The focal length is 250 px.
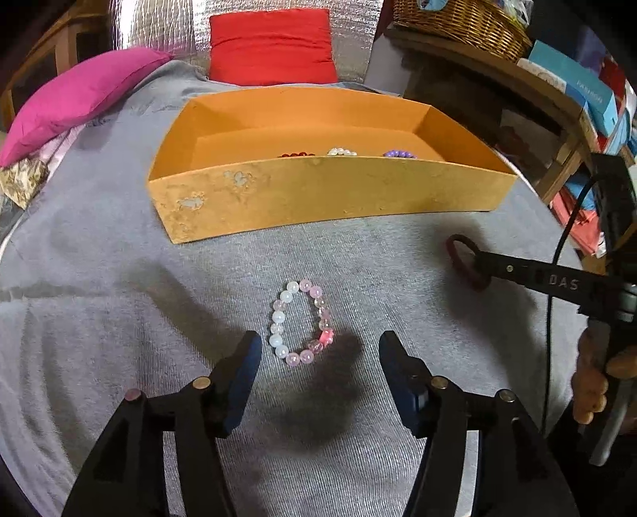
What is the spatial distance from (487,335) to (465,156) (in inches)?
10.10

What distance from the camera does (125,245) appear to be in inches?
6.36

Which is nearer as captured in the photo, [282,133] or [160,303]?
[160,303]

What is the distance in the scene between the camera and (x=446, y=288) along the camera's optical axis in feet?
0.560

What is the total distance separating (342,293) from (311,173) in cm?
8.1

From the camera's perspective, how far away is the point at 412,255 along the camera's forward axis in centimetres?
18.4

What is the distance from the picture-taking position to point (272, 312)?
14.8 centimetres

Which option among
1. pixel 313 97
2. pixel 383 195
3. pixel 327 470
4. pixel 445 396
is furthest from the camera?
pixel 313 97

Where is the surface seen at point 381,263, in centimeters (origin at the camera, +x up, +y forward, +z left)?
(0.7, 17.6, -4.6)

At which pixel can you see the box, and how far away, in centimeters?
[318,194], 16.8 centimeters

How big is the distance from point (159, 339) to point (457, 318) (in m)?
0.205

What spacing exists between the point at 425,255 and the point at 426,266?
0.44 inches

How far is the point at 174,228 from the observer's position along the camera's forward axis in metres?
0.153

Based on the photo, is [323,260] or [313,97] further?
[313,97]

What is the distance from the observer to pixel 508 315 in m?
0.164

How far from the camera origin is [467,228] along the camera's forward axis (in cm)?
21.8

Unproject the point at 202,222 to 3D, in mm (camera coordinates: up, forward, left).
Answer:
(36, 158, 83)

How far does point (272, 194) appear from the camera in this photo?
0.157 meters
